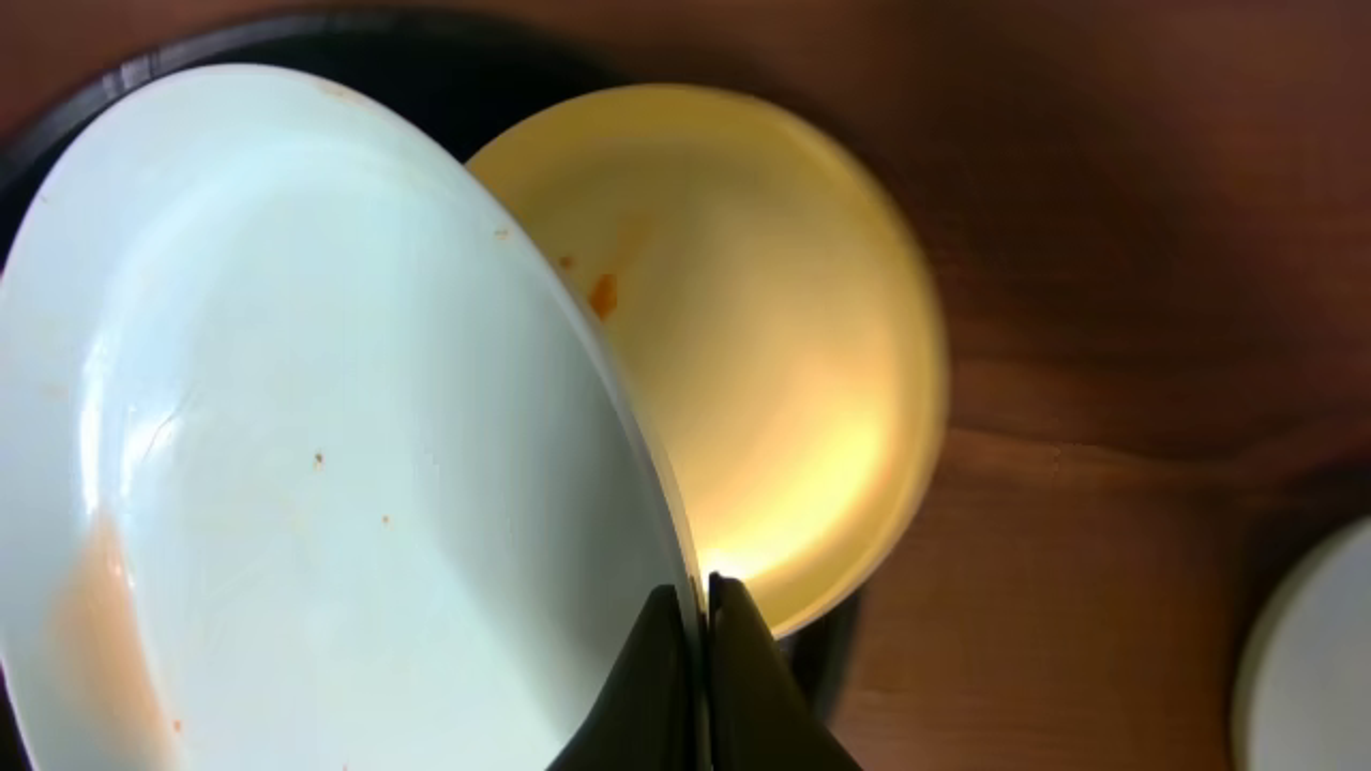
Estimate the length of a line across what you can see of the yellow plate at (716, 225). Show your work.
True size ≈ 18.6 cm
Edges: (624, 88), (891, 547)
Apparent size = √((891 − 624)² + (547 − 88)²) = 531 px
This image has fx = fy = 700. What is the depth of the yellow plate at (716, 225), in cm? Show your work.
Depth = focal length × true size ÷ apparent size = 700 × 18.6 ÷ 531 = 24.5 cm
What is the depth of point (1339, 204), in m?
0.26
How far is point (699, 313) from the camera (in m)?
0.25
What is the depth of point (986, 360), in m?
0.26
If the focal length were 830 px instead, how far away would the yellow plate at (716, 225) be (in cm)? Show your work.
Depth = focal length × true size ÷ apparent size = 830 × 18.6 ÷ 531 = 29.1 cm
